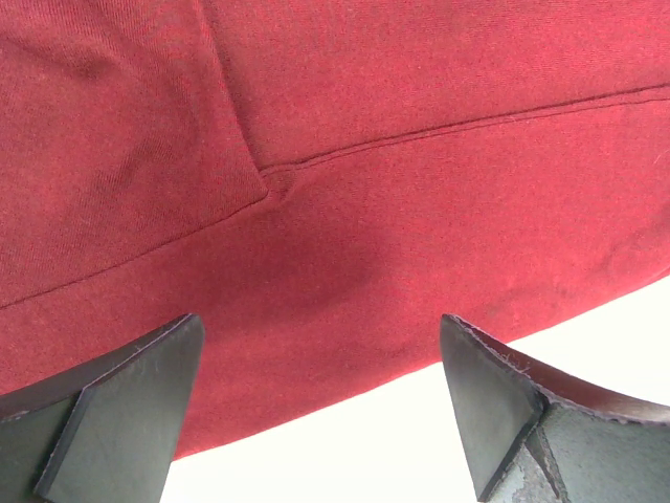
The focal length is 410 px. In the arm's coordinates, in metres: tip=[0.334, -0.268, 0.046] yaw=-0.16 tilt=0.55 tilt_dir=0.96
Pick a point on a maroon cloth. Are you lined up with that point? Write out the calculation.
Maroon cloth: at (419, 199)
Spot straight below the gripper: (302, 286)
Offset right in the image ≈ 0.052 m
Offset up in the image ≈ 0.036 m
Image right, in the arm's axes = (cos(yaw), sin(yaw)) = (cos(-0.16), sin(-0.16)) = (0.987, -0.159)
Image up, in the arm's axes = (-sin(yaw), cos(yaw)) = (0.159, 0.987)
Move = offset right · image right + offset up · image up = 0.052 · (0.987, -0.159) + 0.036 · (0.159, 0.987) = (0.057, 0.027) m
Target = tip + move = (0.334, -0.268) + (0.057, 0.027) = (0.391, -0.241) m
Distance to move = √(0.057² + 0.027²) = 0.063 m
Lined up (within 0.02 m)? 0.063 ≥ 0.02, so no
